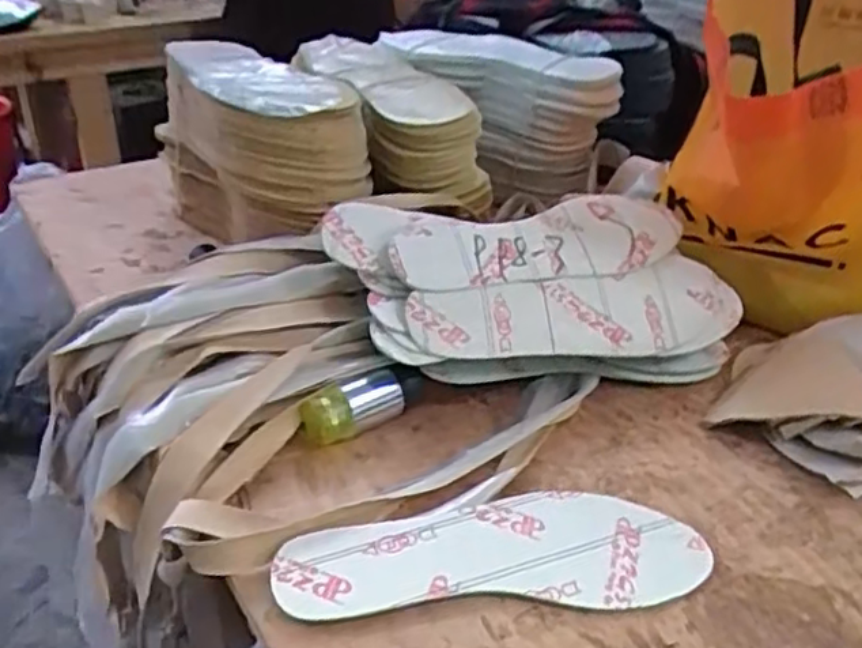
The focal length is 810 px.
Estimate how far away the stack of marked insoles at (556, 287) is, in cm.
56.4
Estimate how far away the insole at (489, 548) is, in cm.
42.6
